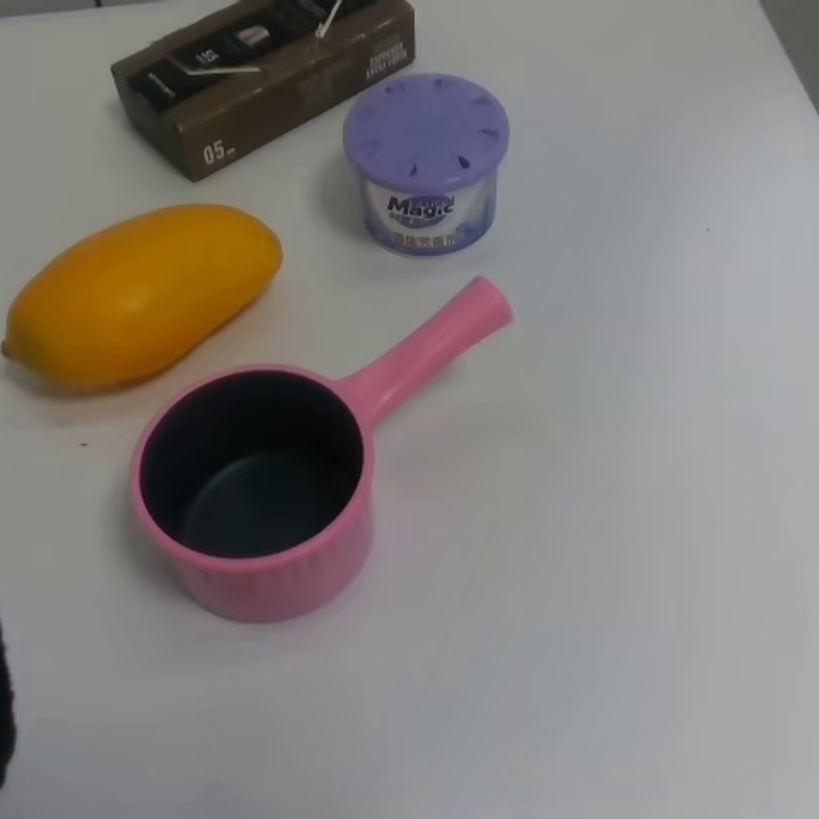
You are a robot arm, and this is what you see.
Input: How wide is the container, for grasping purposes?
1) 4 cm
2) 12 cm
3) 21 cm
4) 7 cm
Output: 4
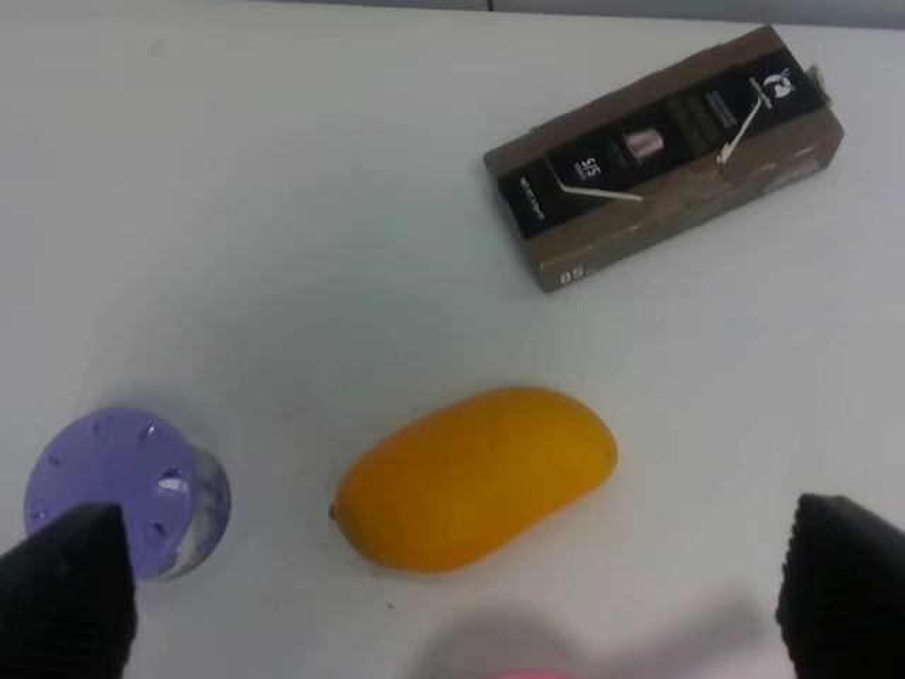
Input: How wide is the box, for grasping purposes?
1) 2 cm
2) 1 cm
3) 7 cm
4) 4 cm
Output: 3
